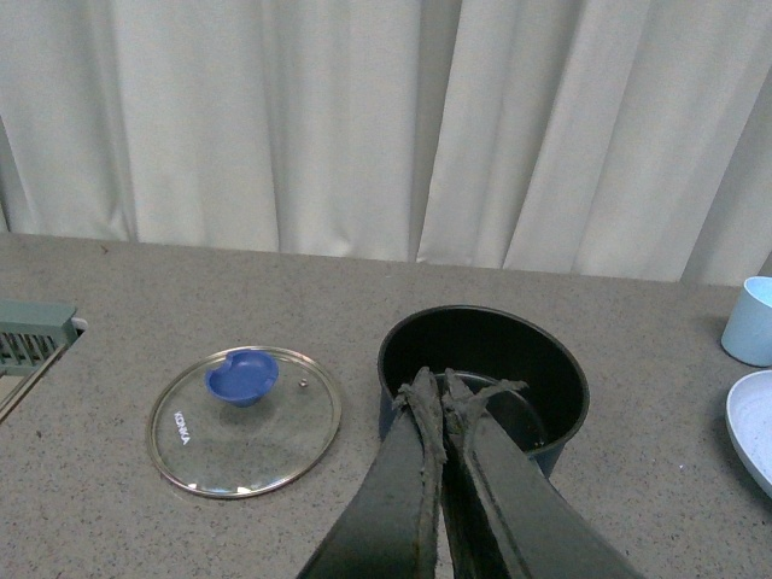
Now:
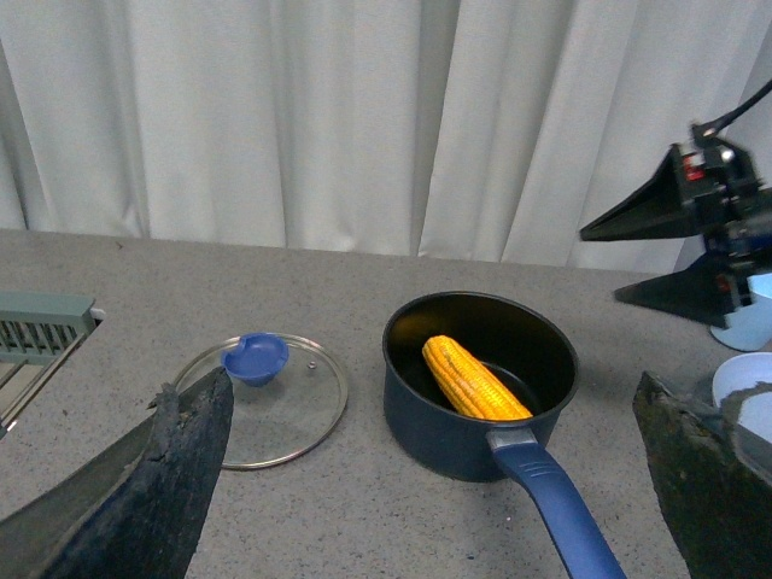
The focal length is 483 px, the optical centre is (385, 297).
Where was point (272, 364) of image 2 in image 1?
[259, 385]
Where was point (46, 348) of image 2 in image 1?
[25, 358]
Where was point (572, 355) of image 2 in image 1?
[580, 379]
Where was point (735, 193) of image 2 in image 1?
moved
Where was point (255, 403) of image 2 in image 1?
[242, 424]
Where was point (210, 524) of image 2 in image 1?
[191, 561]
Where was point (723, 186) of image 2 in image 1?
moved
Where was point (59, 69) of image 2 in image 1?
[38, 64]
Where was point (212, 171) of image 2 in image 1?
[202, 173]
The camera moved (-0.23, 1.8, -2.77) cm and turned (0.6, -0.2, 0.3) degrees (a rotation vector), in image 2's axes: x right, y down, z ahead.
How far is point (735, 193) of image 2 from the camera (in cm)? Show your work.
Same point in image 1: it moved, so can't triangulate
Estimated depth ≈ 29.4 cm
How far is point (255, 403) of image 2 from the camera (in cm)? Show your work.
Same point in image 1: (242, 424)
Lens distortion: small
With the camera's turn undone = (242, 424) rotated by (-0.6, 0.2, -0.3) degrees = (244, 430)
Shift in y = 430 − 403 = 27 px
Pixels from centre = 430 − 297 = 133 px
Depth = (focal length × move down − pixels from centre × move ahead) / shift = (483 × 1.8 − 133 × (-2.77)) / 27 = (869.4 − (-368.41)) / 27 = 1237.81 / 27 = 45.8 cm
